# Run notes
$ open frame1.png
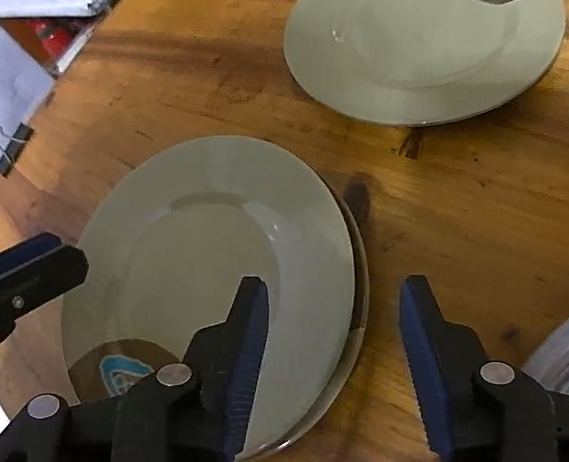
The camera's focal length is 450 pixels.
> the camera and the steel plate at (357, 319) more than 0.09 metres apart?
Yes
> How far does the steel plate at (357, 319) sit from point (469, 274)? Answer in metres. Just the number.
0.048
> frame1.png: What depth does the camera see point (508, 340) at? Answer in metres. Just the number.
0.146
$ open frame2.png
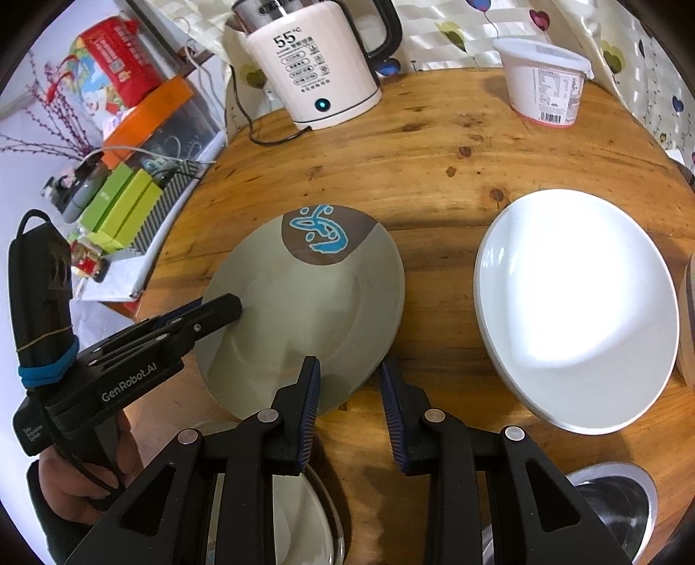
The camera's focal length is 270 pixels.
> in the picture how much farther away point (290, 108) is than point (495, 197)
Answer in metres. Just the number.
0.133
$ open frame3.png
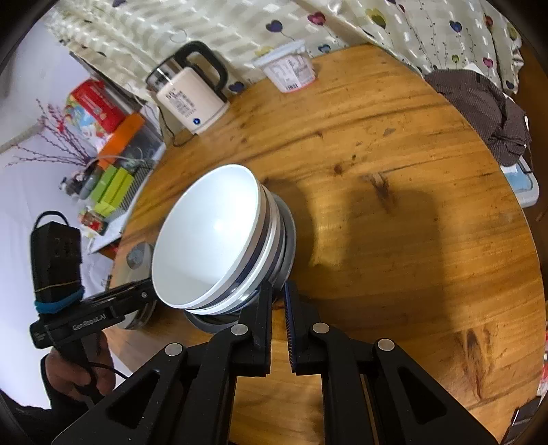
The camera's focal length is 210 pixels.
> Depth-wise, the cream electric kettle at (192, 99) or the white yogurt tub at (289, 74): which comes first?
white yogurt tub
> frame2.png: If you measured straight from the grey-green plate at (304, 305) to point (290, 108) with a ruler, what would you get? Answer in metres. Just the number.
0.319
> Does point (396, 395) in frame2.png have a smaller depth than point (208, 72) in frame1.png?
Yes
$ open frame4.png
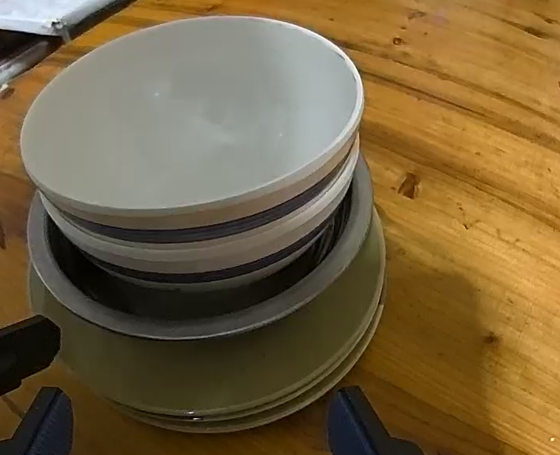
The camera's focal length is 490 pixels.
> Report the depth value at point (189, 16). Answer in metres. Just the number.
0.417
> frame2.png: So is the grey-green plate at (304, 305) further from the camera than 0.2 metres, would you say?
No
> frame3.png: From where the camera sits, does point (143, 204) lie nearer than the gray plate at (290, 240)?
No
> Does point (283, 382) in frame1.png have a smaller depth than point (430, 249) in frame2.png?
Yes
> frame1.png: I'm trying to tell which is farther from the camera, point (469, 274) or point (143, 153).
point (143, 153)
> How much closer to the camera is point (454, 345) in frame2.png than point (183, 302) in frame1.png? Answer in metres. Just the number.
0.051
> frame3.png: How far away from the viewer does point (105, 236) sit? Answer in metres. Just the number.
0.690
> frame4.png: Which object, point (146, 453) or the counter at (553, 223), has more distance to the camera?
counter at (553, 223)
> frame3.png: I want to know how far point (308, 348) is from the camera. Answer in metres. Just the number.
0.071
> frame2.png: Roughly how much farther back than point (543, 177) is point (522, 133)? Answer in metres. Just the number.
0.029
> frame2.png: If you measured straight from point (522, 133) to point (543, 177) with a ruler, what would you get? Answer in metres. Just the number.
0.076
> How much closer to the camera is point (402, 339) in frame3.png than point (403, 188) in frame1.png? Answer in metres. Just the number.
0.082
